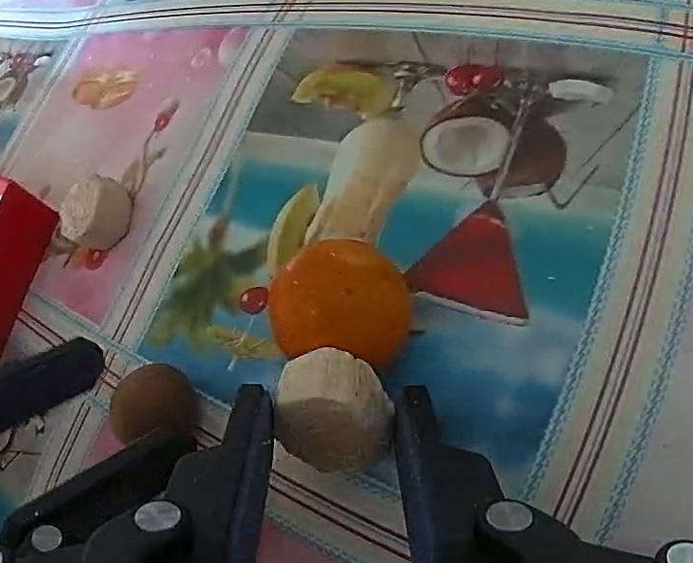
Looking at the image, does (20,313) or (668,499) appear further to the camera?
(20,313)

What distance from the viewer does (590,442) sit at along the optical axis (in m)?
0.118

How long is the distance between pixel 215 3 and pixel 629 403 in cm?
22.0

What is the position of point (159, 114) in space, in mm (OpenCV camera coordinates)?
(-73, -65, 221)

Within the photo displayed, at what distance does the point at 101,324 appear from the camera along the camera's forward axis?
19.3cm

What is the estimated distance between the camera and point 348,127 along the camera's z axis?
0.176 meters

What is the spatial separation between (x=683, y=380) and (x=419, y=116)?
3.98 inches

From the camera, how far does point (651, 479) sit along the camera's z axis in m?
0.109

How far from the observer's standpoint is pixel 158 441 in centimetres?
13.6

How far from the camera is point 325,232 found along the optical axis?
0.545ft

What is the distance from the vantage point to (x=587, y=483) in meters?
0.115

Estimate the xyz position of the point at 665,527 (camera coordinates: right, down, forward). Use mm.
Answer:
(66, 51, 104)

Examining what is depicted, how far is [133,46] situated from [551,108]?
7.69 inches

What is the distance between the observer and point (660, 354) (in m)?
0.117

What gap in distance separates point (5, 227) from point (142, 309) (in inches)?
2.87

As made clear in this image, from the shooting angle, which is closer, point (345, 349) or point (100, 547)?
point (100, 547)

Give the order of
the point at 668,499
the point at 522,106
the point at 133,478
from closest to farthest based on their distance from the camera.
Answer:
the point at 668,499
the point at 133,478
the point at 522,106

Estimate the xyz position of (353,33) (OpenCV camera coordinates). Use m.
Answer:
(0.003, -0.083, 0.190)

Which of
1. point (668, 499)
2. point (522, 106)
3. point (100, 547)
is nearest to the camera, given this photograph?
point (100, 547)

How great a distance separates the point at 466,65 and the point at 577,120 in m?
0.039

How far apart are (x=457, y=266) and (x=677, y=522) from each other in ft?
0.263

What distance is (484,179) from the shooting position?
15.0 cm

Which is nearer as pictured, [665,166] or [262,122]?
[665,166]
